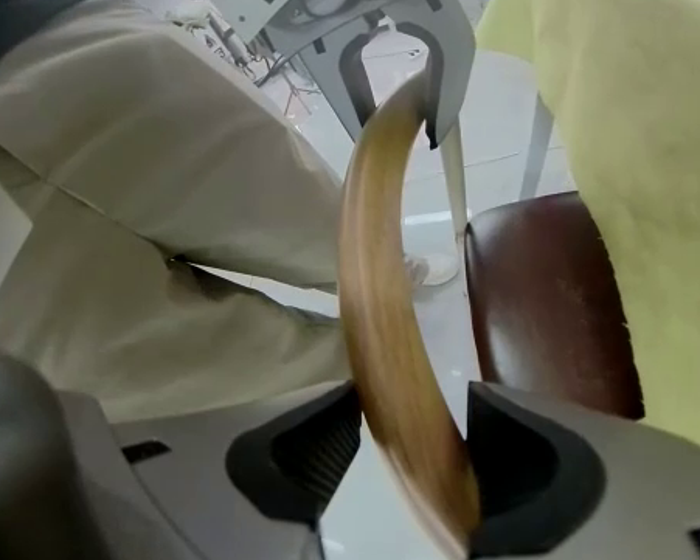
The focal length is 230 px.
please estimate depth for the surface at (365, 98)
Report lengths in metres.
0.142 m, roughly.

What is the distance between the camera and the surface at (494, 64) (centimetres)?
123.1 cm, roughly.

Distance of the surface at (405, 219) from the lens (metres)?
0.989 m.

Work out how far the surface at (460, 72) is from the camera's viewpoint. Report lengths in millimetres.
The depth is 98 mm.

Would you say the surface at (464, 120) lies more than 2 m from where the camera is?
No.

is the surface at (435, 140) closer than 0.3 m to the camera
Yes.

